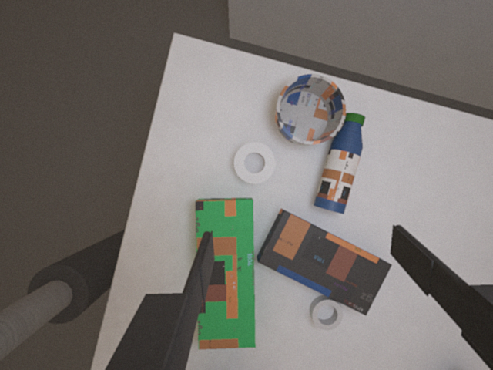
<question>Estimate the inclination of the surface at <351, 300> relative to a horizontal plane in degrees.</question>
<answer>0 degrees.</answer>
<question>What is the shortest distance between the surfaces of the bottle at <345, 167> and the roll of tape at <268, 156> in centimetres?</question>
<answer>7.3 centimetres.</answer>
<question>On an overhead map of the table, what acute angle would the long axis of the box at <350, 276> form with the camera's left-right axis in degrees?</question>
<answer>27 degrees.</answer>
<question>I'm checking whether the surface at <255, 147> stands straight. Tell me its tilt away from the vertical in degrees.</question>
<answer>90 degrees.</answer>
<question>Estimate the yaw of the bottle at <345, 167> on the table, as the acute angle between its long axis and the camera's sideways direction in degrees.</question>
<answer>74 degrees.</answer>
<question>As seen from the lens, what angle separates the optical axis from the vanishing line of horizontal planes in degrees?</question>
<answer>87 degrees.</answer>
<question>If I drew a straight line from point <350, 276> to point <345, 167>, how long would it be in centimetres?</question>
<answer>16.4 centimetres.</answer>
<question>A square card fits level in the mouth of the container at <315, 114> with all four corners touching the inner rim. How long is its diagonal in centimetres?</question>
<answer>8.9 centimetres.</answer>
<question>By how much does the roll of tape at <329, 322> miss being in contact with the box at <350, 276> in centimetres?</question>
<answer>0.4 centimetres.</answer>
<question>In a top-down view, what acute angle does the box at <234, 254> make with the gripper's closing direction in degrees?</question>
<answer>89 degrees.</answer>
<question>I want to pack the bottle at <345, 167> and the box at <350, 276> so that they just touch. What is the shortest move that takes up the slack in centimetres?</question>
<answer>2.6 centimetres.</answer>
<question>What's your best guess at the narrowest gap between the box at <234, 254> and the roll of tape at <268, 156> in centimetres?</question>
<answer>2.2 centimetres.</answer>
